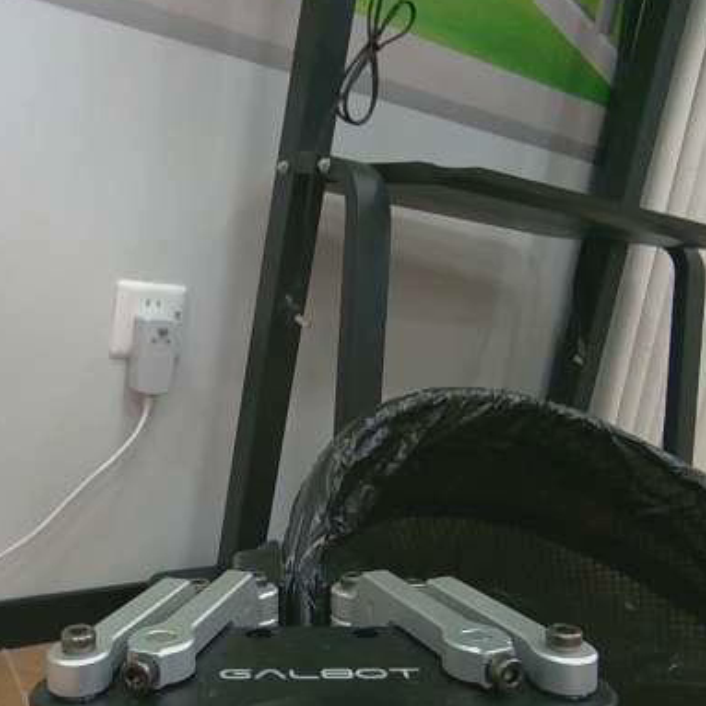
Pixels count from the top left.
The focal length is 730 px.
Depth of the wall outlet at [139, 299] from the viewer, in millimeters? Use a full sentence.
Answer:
The camera sees the wall outlet at [139, 299] at a depth of 803 millimeters.
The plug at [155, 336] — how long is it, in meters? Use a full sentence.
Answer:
Lengthwise, the plug at [155, 336] comes in at around 0.084 meters.
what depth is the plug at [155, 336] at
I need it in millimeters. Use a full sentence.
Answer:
The plug at [155, 336] appears at a camera distance of 792 millimeters.
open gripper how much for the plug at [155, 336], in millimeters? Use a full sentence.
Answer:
Measured across, the plug at [155, 336] comes to 50 millimeters.
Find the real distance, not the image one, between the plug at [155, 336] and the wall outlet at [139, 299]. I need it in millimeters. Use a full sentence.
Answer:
The vector from the plug at [155, 336] to the wall outlet at [139, 299] has a length of 48 millimeters.
